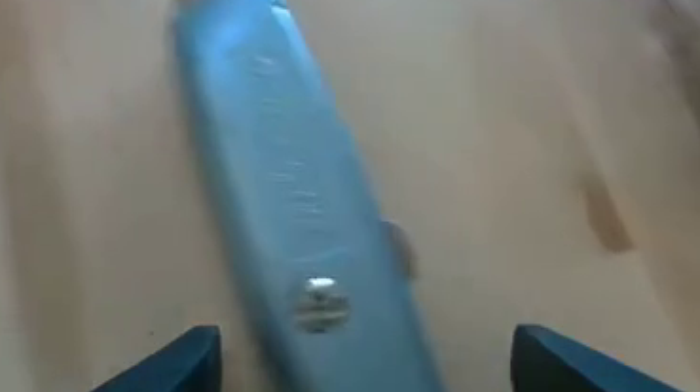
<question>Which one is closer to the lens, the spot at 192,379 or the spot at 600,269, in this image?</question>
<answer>spot at 192,379</answer>
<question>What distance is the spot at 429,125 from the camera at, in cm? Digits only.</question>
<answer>14.7</answer>
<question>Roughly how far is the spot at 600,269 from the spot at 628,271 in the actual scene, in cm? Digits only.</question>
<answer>0.7</answer>
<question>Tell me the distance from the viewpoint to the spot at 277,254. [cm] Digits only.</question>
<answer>10.9</answer>
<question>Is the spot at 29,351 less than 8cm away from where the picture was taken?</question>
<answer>No.</answer>
